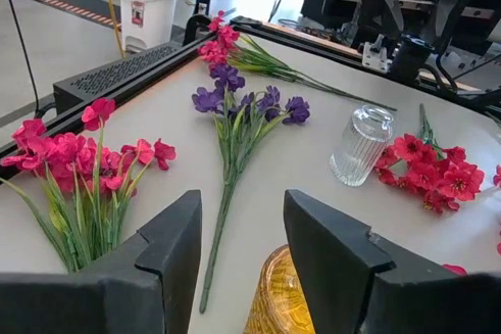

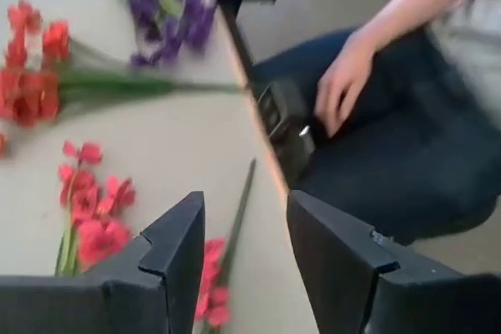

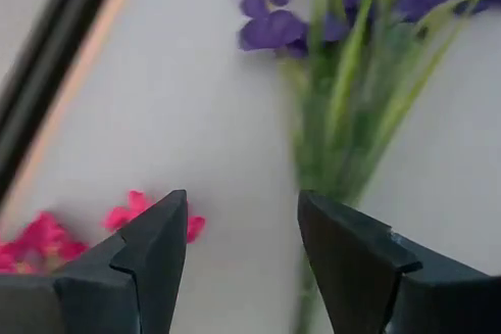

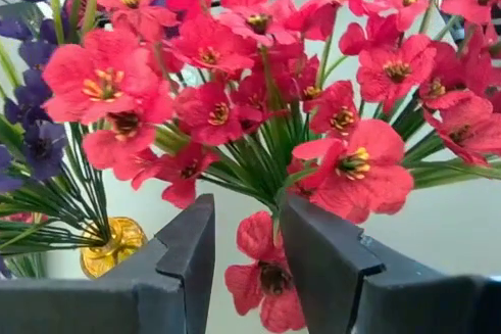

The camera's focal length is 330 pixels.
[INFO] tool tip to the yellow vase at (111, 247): 0.270 m.
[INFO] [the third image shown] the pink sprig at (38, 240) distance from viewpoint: 0.177 m.
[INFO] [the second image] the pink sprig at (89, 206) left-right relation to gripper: Left.
